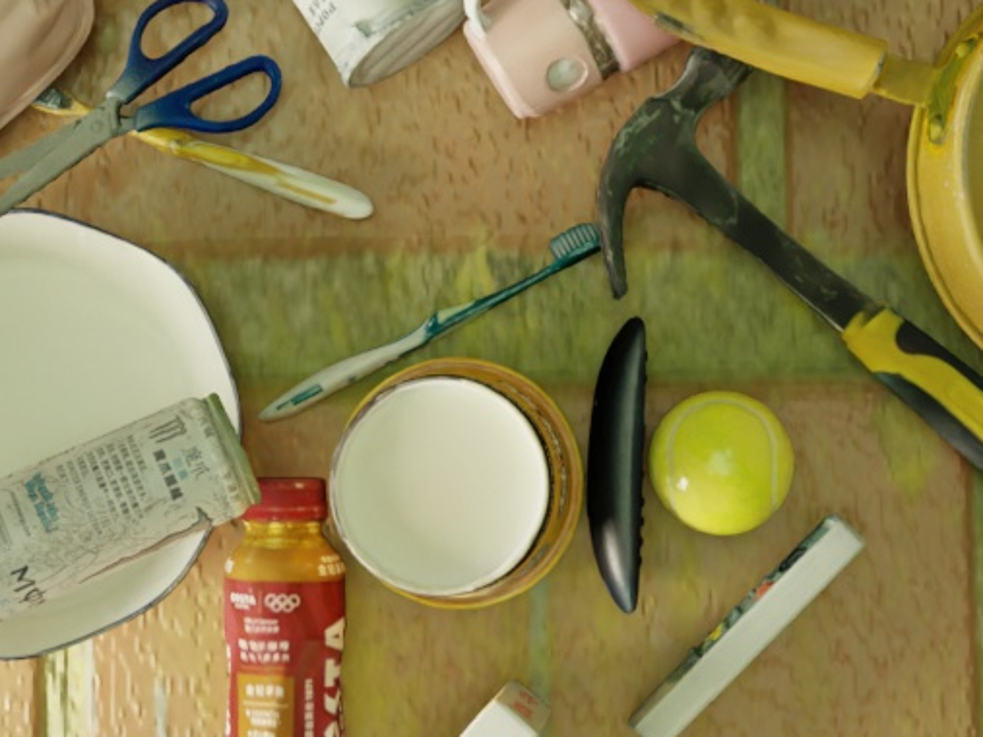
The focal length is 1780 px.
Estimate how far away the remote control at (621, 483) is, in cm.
81.8
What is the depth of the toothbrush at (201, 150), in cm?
86.6
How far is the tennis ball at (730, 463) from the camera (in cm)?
80.8
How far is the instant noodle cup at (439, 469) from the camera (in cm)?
79.5
